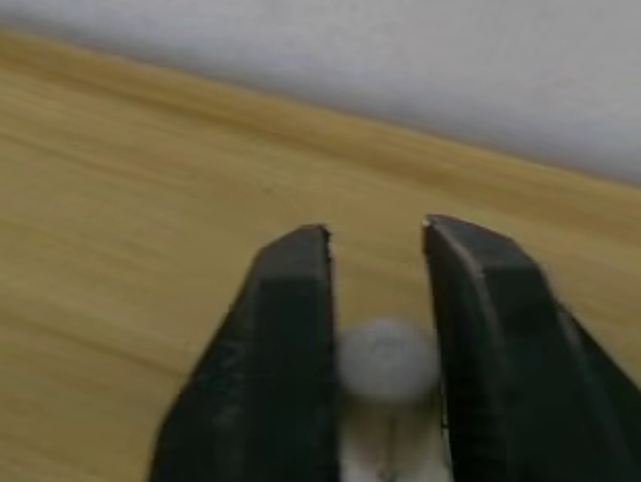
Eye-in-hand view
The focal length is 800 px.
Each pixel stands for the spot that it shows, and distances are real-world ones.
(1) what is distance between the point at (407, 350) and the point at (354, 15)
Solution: ~191 mm
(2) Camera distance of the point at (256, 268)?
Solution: ~82 mm
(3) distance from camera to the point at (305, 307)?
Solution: ~75 mm
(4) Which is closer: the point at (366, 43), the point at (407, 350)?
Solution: The point at (407, 350)
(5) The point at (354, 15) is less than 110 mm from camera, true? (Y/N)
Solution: N
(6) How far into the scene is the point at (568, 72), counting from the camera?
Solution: ~251 mm
